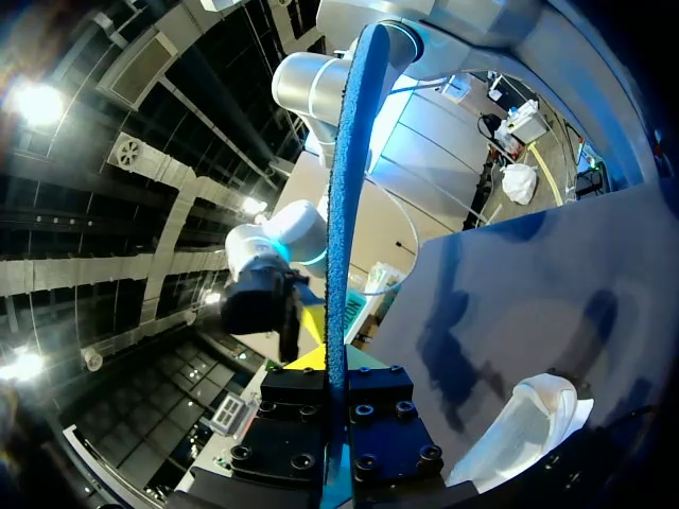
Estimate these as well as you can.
(1) Distance of the surface at [234, 384] from the lens, in cm?
Solution: 675 cm
(2) Could you estimate how far the surface at [210, 147] is from the camera, in cm?
Solution: 485 cm
(3) whats closer to the camera the surface at [241, 431] or the surface at [468, 91]
Solution: the surface at [468, 91]
(4) The surface at [207, 196] is how far from the camera, in cm?
Solution: 547 cm
